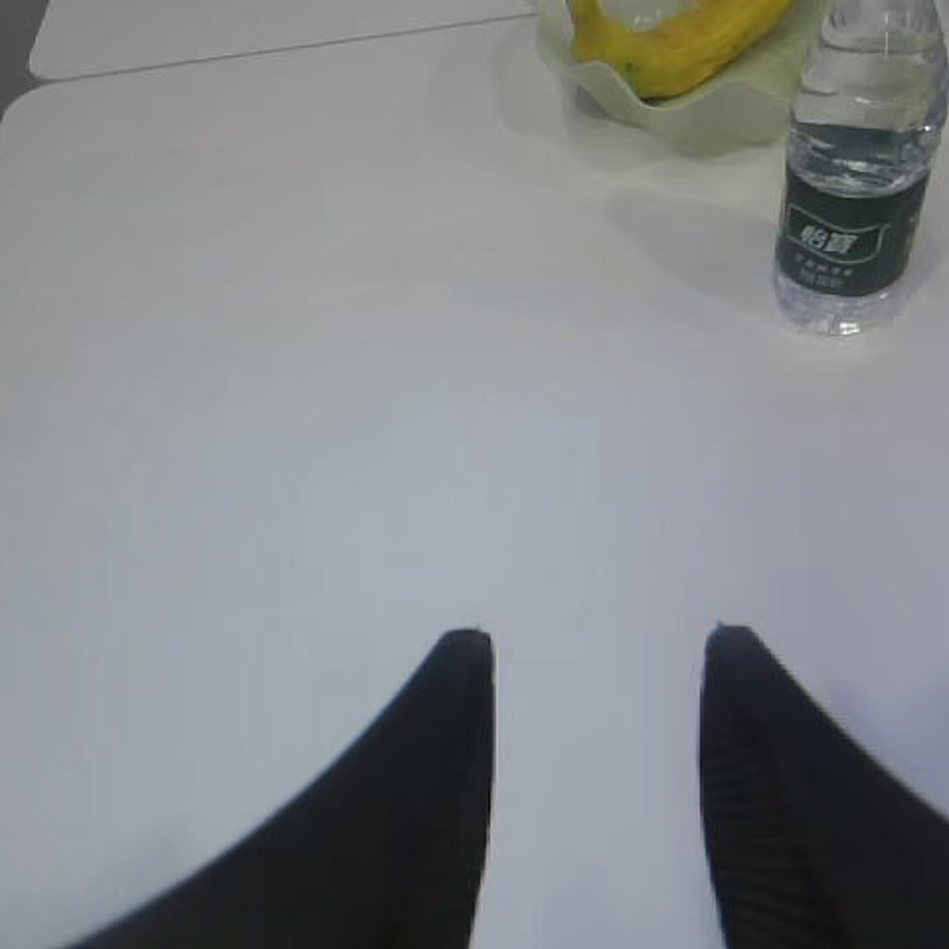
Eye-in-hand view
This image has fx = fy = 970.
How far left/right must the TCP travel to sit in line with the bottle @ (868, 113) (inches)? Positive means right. 4.1
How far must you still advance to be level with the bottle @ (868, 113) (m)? 0.289
